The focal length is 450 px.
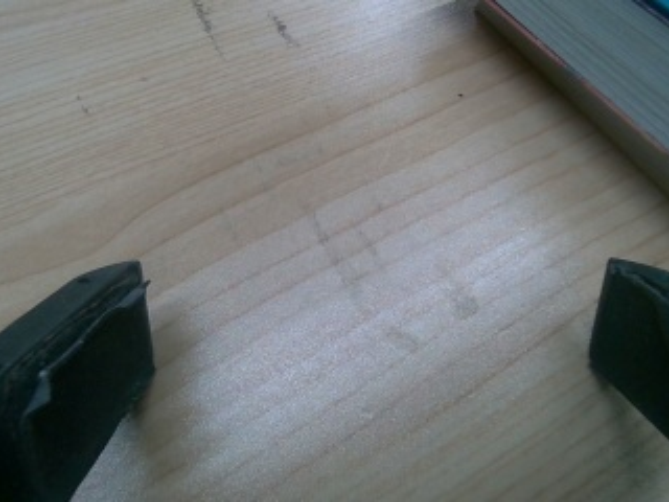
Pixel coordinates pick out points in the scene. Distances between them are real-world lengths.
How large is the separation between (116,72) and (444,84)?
97mm

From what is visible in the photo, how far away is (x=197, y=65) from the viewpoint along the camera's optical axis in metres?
0.133

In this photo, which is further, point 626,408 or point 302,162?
point 302,162

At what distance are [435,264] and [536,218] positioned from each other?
0.095 feet

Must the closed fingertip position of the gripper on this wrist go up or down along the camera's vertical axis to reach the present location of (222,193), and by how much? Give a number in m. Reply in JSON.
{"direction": "up", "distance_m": 0.021}

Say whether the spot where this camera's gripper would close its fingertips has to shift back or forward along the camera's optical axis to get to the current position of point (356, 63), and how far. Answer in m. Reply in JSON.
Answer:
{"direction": "forward", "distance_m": 0.022}

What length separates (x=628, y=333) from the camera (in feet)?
0.257

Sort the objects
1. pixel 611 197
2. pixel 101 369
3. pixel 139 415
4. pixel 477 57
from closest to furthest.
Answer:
pixel 101 369
pixel 139 415
pixel 611 197
pixel 477 57

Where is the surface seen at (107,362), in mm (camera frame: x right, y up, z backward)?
(-36, -18, -70)

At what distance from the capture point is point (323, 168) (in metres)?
0.118

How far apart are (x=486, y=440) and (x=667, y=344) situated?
0.122 ft

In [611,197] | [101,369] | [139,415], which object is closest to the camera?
[101,369]

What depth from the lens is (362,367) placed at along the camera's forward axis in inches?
3.78

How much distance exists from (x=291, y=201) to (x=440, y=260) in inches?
1.53

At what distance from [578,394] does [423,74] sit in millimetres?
93

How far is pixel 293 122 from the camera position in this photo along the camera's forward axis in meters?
0.124

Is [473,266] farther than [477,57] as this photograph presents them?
No

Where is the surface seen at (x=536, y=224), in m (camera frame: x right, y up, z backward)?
(0.049, 0.006, -0.112)

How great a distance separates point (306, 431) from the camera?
90mm

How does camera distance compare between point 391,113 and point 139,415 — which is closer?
point 139,415

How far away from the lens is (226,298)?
102 mm

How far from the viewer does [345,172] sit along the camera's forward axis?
0.385 ft

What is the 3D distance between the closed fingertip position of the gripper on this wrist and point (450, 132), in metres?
0.047

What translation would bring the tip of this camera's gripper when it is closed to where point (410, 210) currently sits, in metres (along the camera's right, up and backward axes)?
(0.012, 0.017, 0.000)

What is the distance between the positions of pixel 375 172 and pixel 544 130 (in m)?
0.049

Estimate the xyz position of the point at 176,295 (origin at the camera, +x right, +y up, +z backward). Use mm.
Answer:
(-36, -10, -102)

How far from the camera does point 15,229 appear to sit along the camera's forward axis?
0.356ft
